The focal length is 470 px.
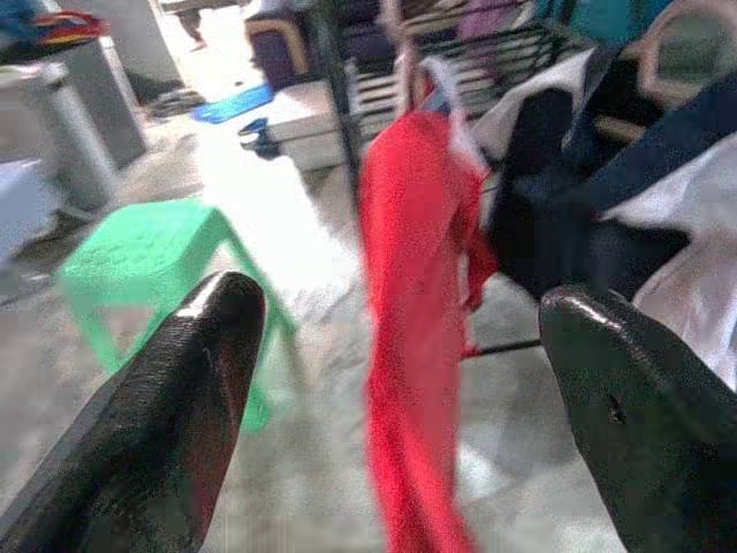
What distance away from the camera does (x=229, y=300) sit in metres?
0.08

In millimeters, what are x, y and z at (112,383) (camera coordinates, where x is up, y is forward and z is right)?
(-15, 63, -35)

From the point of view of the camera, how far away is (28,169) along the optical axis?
460mm

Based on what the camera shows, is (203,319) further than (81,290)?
No

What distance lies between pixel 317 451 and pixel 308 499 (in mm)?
103

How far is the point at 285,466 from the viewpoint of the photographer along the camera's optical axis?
963mm

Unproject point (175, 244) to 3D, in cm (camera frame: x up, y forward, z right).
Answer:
(5.5, 84.9, -35.7)

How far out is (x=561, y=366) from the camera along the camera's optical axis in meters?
0.09

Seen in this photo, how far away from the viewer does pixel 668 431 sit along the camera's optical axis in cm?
6.4

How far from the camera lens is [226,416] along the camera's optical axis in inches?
3.06

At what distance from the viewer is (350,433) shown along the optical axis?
1007 mm

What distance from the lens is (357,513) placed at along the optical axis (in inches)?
34.19

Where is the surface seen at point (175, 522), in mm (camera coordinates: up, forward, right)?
(-34, 64, -27)

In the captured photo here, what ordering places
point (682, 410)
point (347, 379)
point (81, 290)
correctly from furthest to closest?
point (347, 379) → point (81, 290) → point (682, 410)

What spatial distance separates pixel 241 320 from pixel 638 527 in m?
0.07

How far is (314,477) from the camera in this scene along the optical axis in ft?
3.06

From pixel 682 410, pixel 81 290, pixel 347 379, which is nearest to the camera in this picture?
pixel 682 410

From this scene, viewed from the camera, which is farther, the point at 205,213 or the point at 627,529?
the point at 205,213

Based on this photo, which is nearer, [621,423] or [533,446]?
[621,423]

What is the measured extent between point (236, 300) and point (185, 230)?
863 millimetres

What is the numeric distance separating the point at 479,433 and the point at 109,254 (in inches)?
30.61

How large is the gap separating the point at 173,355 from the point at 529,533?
2.940 ft

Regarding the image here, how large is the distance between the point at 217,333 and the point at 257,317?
0.065 feet
